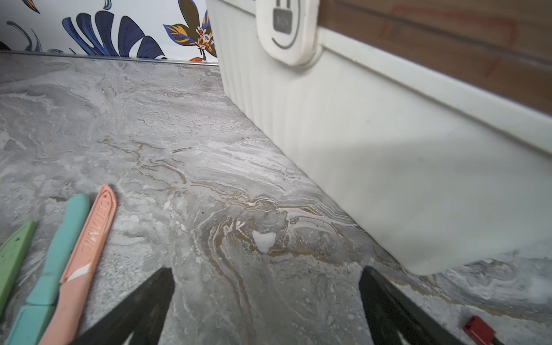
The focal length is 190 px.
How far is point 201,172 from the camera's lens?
0.22 meters

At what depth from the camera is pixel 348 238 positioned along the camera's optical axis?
17.7 cm

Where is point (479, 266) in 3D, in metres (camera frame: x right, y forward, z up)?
(0.183, 0.166, -0.078)

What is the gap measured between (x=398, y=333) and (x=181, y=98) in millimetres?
350

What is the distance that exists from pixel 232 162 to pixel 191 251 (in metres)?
0.10

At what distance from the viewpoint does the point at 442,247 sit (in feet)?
0.39

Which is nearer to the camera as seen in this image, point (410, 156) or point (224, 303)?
point (410, 156)

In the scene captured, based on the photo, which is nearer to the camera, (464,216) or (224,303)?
(464,216)

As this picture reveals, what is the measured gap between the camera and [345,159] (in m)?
0.15

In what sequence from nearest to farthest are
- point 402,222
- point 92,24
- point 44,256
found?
point 402,222, point 44,256, point 92,24

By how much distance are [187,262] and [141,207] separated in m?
0.08

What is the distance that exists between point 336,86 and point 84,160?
0.29 m

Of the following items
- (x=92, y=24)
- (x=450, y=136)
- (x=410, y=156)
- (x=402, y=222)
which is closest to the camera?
(x=450, y=136)

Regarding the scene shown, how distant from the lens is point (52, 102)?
1.003 feet

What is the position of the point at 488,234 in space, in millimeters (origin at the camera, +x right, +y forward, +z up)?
(108, 94, -30)

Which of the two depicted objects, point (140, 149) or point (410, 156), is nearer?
point (410, 156)

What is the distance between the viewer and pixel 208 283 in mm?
153

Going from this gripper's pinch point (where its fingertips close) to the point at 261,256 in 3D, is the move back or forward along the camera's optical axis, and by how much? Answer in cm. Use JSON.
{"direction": "forward", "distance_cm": 7.0}

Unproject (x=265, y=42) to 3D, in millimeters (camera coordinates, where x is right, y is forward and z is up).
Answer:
(-1, 141, 86)

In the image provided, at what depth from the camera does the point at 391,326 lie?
0.08 meters

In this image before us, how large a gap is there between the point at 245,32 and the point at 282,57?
59 mm

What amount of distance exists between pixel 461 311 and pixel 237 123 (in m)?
0.28

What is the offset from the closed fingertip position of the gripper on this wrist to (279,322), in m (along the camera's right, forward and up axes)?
(0.008, 0.043, -0.052)

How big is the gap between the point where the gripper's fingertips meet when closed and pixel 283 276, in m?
0.07

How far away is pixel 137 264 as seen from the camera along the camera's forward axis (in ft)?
0.53

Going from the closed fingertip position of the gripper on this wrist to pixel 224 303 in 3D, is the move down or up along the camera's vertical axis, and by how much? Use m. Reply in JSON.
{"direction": "down", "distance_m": 0.044}

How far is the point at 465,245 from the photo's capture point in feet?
0.35
